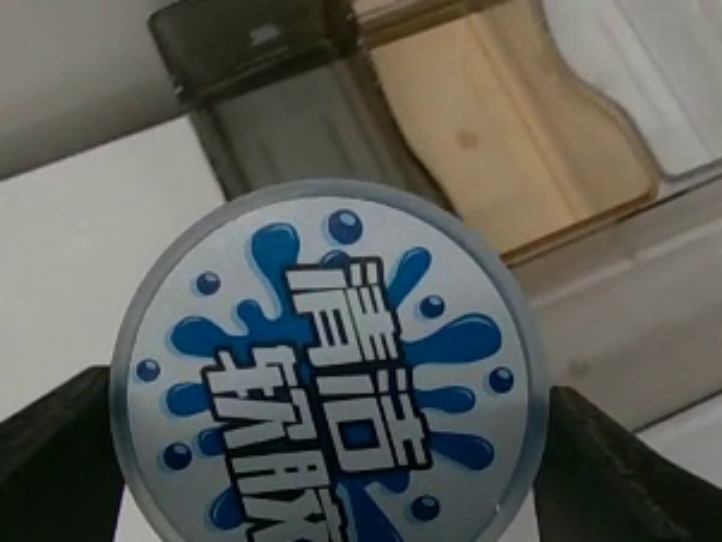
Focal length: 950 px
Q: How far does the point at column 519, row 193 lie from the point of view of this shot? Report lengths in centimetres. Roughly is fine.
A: 44
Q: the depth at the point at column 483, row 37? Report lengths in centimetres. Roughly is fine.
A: 47
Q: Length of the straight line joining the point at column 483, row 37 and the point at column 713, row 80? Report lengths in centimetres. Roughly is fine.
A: 11
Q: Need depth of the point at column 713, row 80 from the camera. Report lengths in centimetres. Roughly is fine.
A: 44
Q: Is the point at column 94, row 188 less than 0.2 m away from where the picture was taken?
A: No.
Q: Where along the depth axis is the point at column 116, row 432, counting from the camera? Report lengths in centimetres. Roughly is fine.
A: 13
